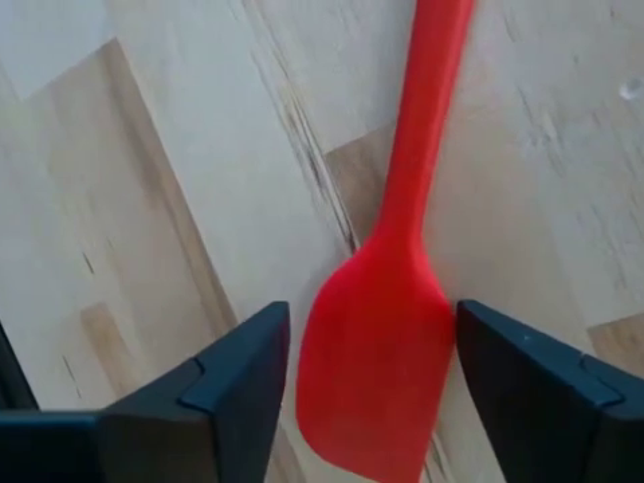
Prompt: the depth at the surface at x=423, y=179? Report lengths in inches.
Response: The distance between the lens and the surface at x=423, y=179 is 3.3 inches.

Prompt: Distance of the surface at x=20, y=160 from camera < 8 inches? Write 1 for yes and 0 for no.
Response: 1

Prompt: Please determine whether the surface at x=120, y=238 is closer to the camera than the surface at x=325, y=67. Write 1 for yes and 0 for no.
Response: 0

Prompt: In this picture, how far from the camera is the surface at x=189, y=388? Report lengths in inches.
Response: In camera coordinates, the surface at x=189, y=388 has a depth of 2.5 inches.

